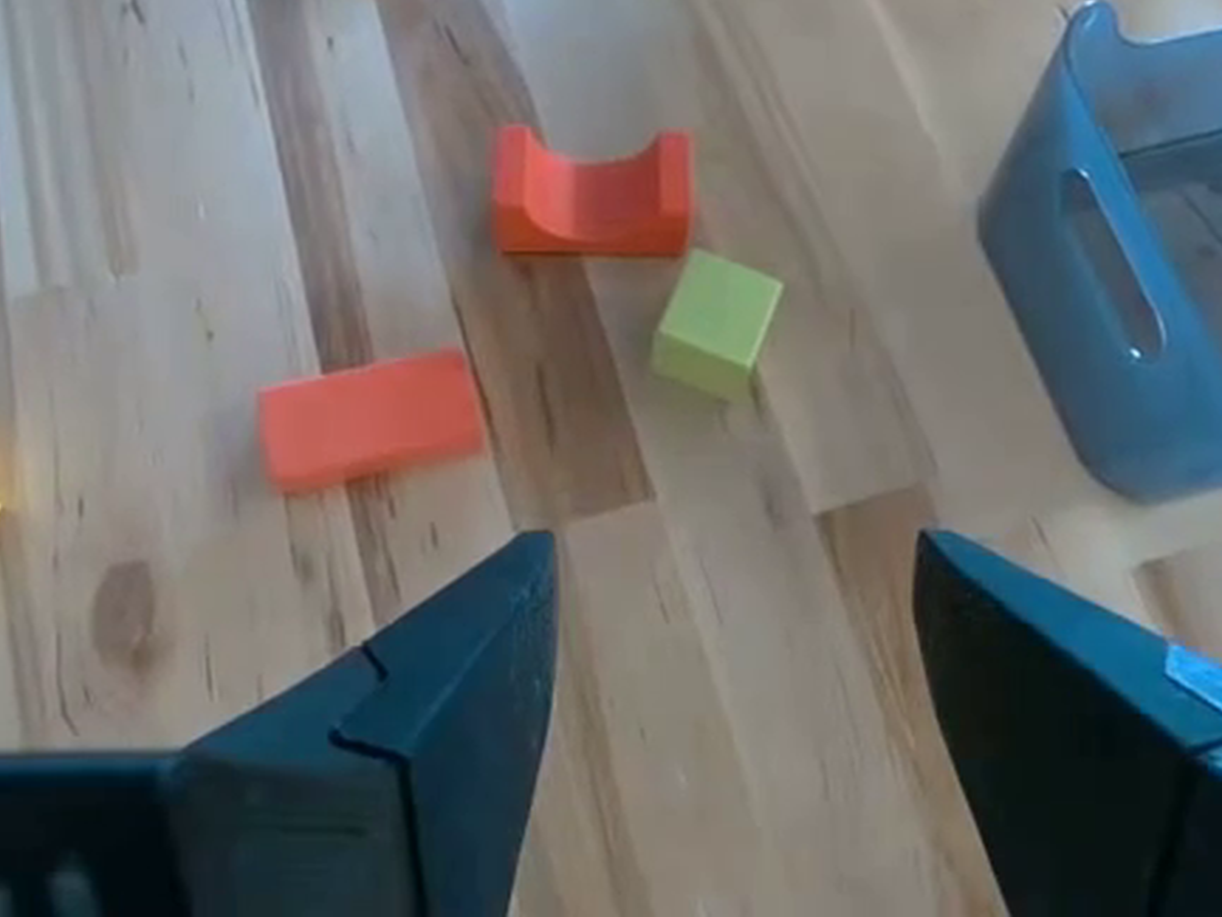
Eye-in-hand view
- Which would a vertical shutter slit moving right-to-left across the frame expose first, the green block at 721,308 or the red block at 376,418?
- The green block.
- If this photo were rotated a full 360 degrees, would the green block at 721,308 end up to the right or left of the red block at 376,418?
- Right.
